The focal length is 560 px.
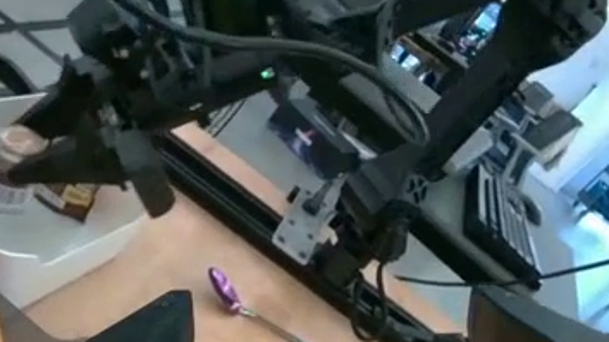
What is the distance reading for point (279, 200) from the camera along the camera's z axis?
0.77 meters

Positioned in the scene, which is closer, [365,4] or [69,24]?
[69,24]

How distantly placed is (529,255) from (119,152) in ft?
2.67

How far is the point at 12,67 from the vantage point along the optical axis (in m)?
0.55

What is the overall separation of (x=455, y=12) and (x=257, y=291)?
1.073 feet

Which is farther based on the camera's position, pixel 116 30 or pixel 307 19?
pixel 307 19

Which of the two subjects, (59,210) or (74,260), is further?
(59,210)

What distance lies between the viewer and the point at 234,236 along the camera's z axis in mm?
639

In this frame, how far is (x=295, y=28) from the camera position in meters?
0.40

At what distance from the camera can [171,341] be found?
8.7 centimetres

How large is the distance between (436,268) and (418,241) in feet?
0.20

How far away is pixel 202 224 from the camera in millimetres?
616

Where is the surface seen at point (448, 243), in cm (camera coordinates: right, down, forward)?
(23.8, 12.1, 93.4)

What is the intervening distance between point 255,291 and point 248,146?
2.38m

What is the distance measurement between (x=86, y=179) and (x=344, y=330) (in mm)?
356

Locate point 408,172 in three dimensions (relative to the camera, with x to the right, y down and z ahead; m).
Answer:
(0.110, 0.003, 0.604)

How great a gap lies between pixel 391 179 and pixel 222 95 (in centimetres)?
26.4

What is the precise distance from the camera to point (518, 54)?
0.53 meters

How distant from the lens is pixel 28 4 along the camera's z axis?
281.8 cm

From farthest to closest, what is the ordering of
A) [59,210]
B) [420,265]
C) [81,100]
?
[420,265] → [59,210] → [81,100]

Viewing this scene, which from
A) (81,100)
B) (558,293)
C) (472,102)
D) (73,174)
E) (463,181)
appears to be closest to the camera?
(73,174)

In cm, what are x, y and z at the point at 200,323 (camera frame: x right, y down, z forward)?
(-9.4, 13.7, 48.8)

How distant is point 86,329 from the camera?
40.6 cm
